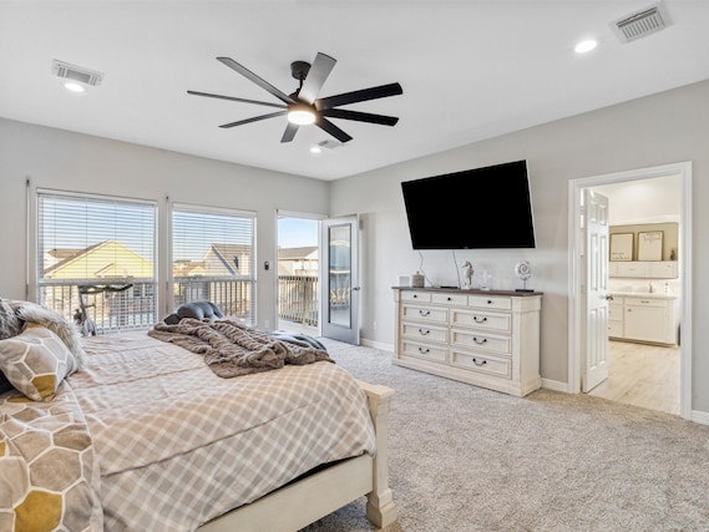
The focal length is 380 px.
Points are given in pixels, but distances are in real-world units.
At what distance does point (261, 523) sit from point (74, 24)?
288 centimetres

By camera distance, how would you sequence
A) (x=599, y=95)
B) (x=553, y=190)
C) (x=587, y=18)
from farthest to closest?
1. (x=553, y=190)
2. (x=599, y=95)
3. (x=587, y=18)

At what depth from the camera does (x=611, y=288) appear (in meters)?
6.59

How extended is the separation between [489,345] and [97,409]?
3.39 metres

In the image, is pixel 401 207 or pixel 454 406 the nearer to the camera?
pixel 454 406

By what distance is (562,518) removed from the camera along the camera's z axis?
6.17 ft

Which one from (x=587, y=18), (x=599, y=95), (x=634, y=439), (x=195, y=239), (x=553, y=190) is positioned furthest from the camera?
(x=195, y=239)

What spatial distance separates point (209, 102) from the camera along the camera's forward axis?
3.31m

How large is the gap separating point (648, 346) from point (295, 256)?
6726mm

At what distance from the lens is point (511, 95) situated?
3.23 meters

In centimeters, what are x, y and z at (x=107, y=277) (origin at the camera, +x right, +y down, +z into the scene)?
(-281, 13, 424)

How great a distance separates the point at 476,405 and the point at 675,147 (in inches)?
106

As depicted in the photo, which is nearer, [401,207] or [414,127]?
[414,127]

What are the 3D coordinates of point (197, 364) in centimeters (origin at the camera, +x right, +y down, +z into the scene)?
(-83, 52, 197)

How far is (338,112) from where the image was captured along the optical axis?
105 inches

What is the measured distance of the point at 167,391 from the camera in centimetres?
154

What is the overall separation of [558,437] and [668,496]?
71 centimetres

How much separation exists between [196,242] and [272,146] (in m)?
1.63

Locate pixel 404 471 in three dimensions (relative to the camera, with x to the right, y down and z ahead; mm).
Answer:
(298, 1241, 2282)

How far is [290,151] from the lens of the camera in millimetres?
4708

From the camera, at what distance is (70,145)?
12.9 feet

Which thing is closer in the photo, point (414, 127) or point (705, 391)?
point (705, 391)

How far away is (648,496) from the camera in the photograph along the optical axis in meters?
2.07
